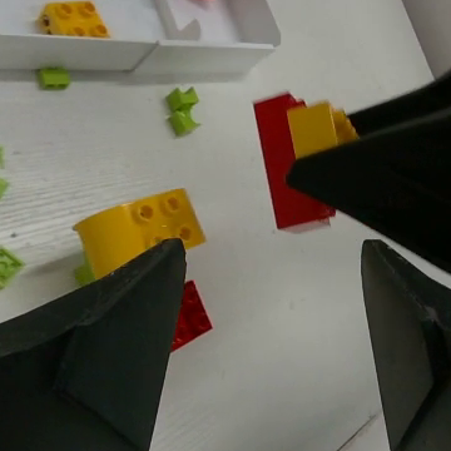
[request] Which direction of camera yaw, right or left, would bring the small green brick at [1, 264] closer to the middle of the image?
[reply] left
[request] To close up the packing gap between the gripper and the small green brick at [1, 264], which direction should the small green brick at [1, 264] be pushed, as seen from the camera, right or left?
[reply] right
